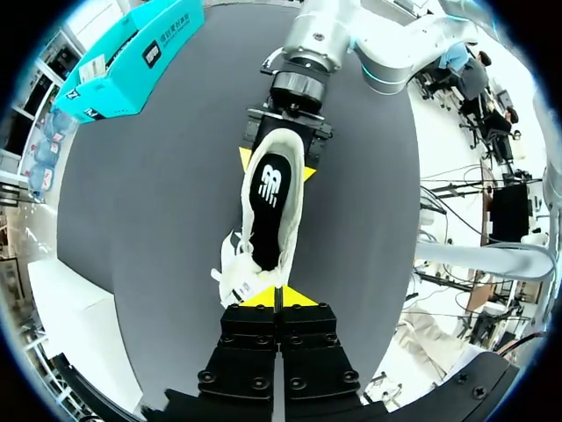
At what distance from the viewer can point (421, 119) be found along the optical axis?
4.359 feet

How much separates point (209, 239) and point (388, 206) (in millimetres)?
355

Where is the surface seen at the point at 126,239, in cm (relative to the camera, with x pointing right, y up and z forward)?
(-30.2, -4.7, 27.0)

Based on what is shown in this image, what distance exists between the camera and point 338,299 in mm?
320

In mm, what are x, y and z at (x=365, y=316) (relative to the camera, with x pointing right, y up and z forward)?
(186, -219, 327)

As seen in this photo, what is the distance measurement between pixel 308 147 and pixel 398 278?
341 mm

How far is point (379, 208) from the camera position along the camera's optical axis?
33.9 centimetres

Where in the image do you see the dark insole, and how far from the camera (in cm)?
(269, 199), 27.4 cm

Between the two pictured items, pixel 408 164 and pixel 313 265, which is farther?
pixel 408 164

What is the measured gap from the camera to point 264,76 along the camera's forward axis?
32.0cm

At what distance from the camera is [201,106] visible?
30.0 cm

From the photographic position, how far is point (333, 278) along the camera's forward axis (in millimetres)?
320

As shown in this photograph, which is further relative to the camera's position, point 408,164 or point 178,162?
point 408,164

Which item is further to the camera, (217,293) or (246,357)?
(217,293)

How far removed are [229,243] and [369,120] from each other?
388 millimetres

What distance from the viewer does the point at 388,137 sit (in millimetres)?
353

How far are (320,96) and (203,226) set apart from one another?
0.261 m

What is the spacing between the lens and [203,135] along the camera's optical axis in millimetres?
299
